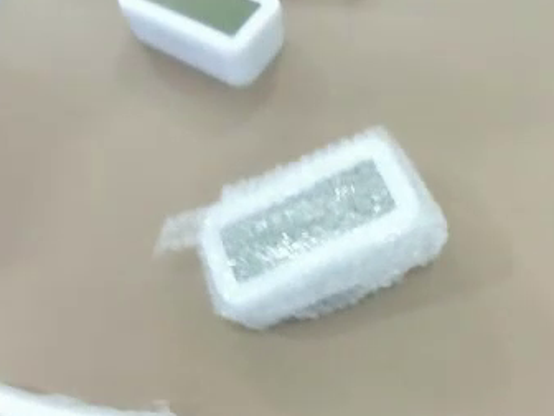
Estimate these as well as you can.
The nearer to the camera, of the point at <371, 233> and the point at <213, 122>, is the point at <371, 233>.
The distance from the camera to the point at <178, 395> is 39.2cm.
The scene depth at the point at <286, 258> is 36.2cm.
The distance between the lens and the point at <441, 294> is 40.2cm.
The range from the camera to the point at <20, 291> is 43.7cm.
The Euclidean distance from the point at <213, 122> to the point at <96, 169> measures 10.2cm.
